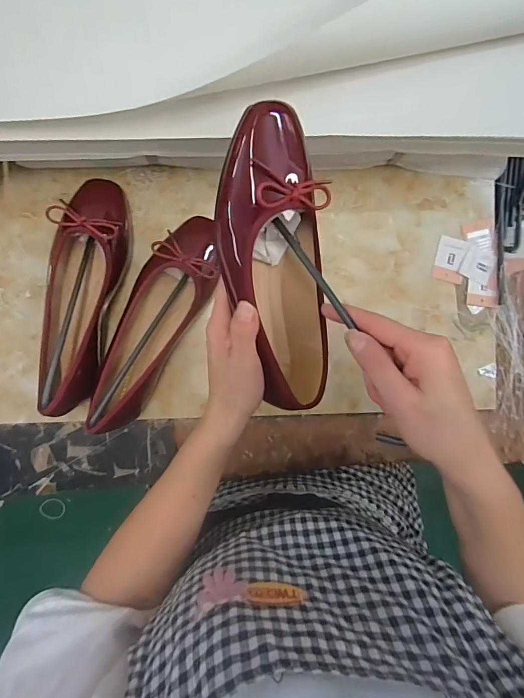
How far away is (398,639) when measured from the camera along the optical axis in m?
0.228

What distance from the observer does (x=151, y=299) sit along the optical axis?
0.412m

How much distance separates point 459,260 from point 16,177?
0.508 m

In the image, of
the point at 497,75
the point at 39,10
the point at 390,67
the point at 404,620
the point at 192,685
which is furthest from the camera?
the point at 390,67

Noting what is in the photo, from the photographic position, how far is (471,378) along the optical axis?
1.508 ft

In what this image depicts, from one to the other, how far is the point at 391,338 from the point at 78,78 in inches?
16.09

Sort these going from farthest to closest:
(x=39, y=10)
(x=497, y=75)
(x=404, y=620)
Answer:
(x=497, y=75) → (x=39, y=10) → (x=404, y=620)

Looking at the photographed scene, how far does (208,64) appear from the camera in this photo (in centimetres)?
43.9

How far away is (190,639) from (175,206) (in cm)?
39.3

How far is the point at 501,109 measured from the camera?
0.399 meters

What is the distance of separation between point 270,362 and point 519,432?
1.183ft

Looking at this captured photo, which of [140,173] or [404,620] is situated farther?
[140,173]

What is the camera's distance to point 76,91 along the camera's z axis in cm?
39.6

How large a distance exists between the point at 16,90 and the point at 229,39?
0.763 feet

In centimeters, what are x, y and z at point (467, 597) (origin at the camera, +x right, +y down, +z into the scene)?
(14.4, 17.4, 26.9)

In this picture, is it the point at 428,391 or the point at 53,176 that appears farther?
the point at 53,176

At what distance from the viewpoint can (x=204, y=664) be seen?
20.5 centimetres

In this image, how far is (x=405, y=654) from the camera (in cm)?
21.8

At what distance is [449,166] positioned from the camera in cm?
45.5

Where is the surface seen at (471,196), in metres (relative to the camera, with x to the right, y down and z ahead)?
(0.248, -0.182, 0.454)

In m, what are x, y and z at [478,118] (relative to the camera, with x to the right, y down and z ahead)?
(0.236, -0.251, 0.416)

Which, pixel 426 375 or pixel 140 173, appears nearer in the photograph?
pixel 426 375

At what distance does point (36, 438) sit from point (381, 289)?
432 millimetres
